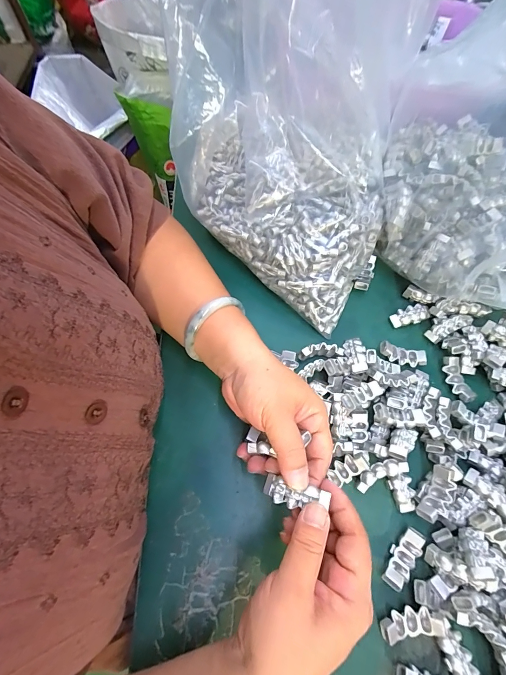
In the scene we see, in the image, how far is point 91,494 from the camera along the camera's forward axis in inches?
7.29

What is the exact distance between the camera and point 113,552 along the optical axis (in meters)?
0.194

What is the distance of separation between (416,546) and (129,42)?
0.956m

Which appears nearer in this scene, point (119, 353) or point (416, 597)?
point (119, 353)

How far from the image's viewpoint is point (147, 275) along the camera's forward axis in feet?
0.961

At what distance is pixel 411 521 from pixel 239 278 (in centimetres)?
29.2

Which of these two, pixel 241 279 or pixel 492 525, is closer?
pixel 492 525

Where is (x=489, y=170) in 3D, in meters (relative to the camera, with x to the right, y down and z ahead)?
(0.242, -0.171, 0.328)

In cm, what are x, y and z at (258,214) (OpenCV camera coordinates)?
(0.5, -12.4, 32.2)

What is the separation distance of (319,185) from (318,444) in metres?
0.242

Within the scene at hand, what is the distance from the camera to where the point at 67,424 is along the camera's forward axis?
0.608 ft

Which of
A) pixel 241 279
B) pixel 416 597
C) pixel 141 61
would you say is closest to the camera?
pixel 416 597

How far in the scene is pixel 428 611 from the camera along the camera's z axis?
252mm

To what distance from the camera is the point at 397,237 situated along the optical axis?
1.130 feet

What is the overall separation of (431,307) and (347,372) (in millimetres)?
131

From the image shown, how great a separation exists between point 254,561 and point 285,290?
0.252 metres

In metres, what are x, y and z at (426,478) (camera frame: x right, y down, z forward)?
(0.159, 0.130, 0.294)

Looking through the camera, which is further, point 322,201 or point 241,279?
point 241,279

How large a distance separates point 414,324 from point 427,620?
0.263 metres

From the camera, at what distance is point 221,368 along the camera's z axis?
274mm

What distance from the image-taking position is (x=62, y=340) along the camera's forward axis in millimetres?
178

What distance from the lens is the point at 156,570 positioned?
10.47 inches

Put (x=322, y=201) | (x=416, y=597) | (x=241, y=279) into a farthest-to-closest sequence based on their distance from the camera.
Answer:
(x=241, y=279)
(x=322, y=201)
(x=416, y=597)
